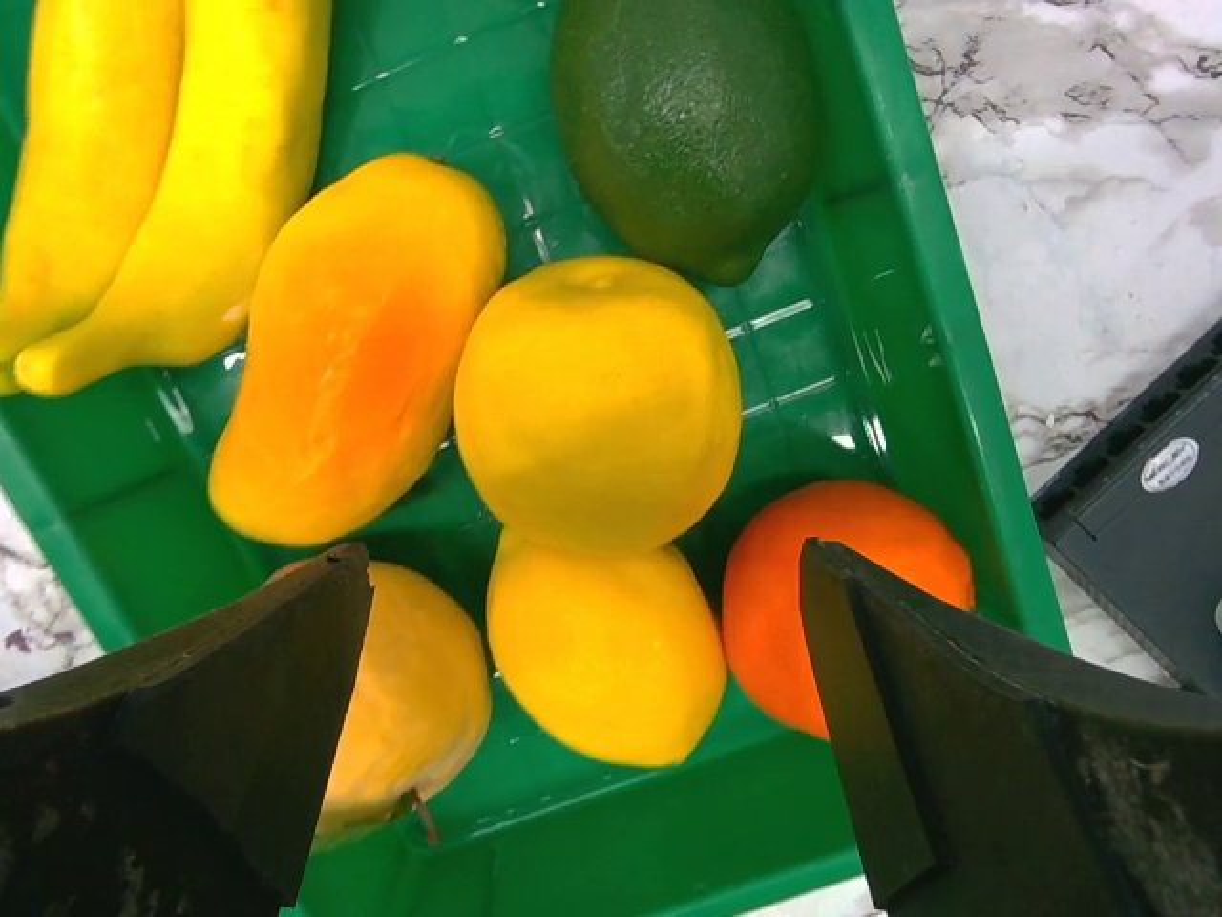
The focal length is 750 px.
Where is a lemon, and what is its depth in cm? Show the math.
Location: (604, 640)
Edges: (490, 641), (724, 663)
Size in the image = √((724 - 490)² + (663 - 641)²) = 235 px
True size ≈ 6.8 cm
Distance = focal length × true size / size in the image = 750 × 6.8 / 235 = 21.7 cm
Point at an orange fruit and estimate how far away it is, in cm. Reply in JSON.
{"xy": [871, 520], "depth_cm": 20.2}
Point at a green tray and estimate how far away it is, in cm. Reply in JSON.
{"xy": [854, 325], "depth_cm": 23.8}
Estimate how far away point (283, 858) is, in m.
0.109
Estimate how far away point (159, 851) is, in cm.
8.0
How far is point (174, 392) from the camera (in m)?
0.241
